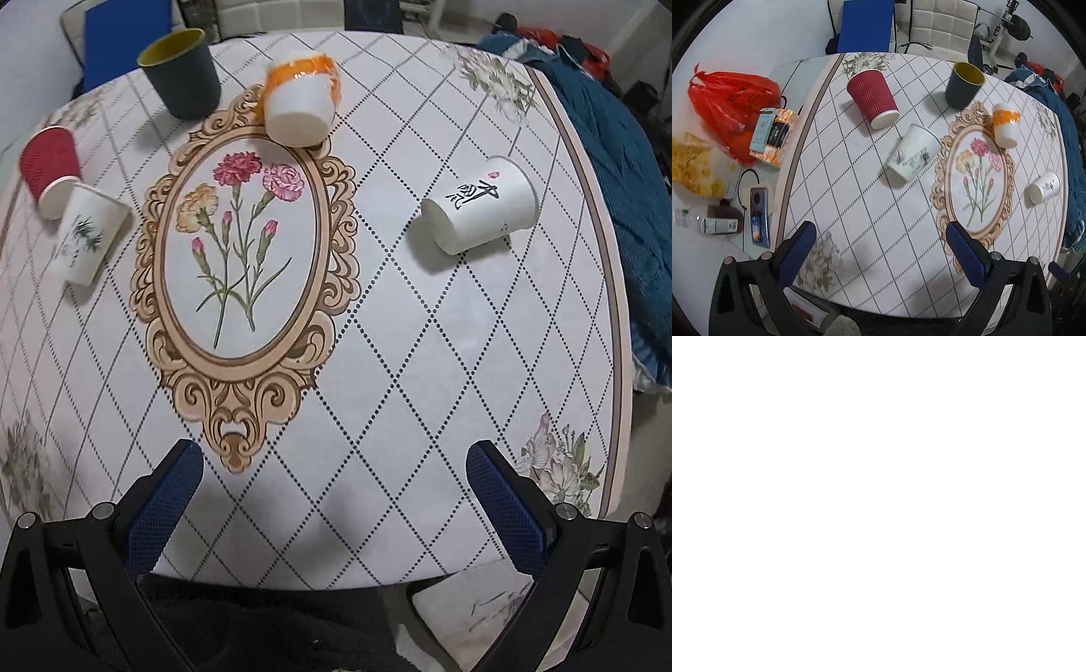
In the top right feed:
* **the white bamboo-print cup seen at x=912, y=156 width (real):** 6.0 centimeters.
